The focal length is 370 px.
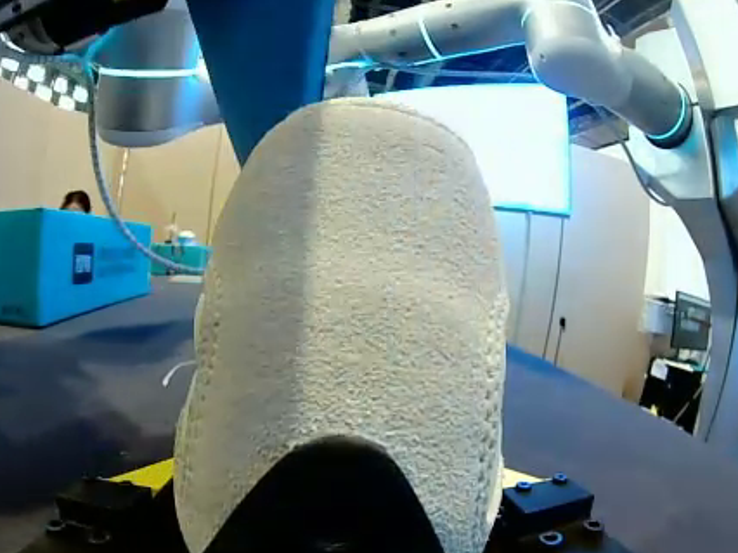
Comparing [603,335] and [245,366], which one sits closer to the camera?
[245,366]

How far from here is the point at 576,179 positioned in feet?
7.39

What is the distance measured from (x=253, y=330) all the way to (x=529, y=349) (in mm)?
2524

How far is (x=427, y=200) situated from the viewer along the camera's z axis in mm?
73

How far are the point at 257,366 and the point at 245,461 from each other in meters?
0.02

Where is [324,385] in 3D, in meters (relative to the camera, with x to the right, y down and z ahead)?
(-0.007, 0.018, 0.059)

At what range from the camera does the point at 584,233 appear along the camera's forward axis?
7.436 ft

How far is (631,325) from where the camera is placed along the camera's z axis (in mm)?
2300

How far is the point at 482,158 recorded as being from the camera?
1637 millimetres

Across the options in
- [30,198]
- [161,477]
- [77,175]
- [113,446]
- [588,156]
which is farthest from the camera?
[588,156]

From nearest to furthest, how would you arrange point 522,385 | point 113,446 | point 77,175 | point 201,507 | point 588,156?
point 201,507 → point 113,446 → point 522,385 → point 77,175 → point 588,156

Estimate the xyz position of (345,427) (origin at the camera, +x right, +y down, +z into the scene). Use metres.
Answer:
(-0.004, 0.025, 0.057)

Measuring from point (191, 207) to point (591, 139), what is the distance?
3.94 meters

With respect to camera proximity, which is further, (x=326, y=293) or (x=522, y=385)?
(x=522, y=385)

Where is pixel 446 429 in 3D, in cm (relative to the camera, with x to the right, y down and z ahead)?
(1.4, 2.7, 6.1)

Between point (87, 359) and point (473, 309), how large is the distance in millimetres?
315

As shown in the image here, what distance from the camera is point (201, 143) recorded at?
89.50 inches

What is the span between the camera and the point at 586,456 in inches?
7.36

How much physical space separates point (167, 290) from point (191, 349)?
46.4 cm

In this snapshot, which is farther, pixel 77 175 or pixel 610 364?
pixel 610 364

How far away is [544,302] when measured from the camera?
7.471 feet

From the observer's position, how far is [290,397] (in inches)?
2.30

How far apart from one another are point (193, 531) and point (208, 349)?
39 mm
